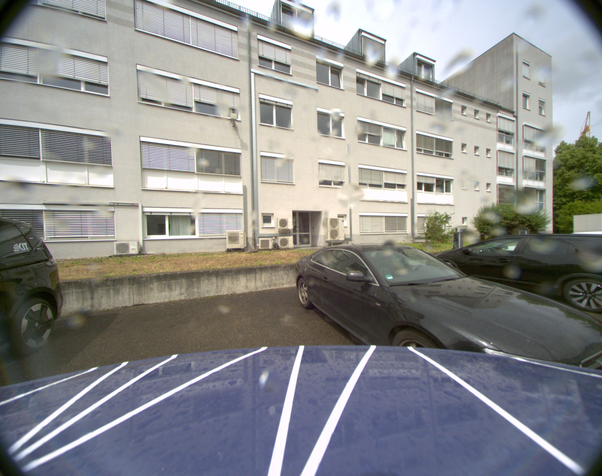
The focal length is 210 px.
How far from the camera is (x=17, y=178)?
7.85 meters

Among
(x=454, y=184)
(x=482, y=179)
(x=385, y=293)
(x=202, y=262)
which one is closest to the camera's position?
(x=385, y=293)

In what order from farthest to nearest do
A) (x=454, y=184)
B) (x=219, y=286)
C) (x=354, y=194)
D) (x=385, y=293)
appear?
1. (x=454, y=184)
2. (x=354, y=194)
3. (x=219, y=286)
4. (x=385, y=293)

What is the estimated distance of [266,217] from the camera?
11.4 metres

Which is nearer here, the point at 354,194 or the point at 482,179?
the point at 354,194

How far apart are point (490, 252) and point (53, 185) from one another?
15.7 metres

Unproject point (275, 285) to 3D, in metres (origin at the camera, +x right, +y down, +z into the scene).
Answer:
(-0.75, 1.25, 5.86)

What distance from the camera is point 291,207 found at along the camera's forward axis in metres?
11.8

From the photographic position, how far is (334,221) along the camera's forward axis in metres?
12.2

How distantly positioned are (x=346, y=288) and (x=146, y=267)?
7.36 m

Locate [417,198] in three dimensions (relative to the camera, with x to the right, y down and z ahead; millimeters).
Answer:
(8400, -3059, 15435)

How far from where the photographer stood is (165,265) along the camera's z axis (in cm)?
739

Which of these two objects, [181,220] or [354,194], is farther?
[354,194]

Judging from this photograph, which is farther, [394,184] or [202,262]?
[394,184]

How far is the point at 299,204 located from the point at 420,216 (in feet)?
31.6

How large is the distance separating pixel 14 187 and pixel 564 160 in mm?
50583

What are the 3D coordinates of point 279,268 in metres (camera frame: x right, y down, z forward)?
(-0.69, 0.84, 6.28)

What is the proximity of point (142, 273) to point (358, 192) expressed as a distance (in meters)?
11.7

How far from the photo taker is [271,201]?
1132cm

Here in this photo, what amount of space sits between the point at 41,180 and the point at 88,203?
1640 mm

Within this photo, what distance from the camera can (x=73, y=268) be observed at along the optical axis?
8187mm

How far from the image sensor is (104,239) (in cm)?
876

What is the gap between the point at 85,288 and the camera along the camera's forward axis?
4.40 metres
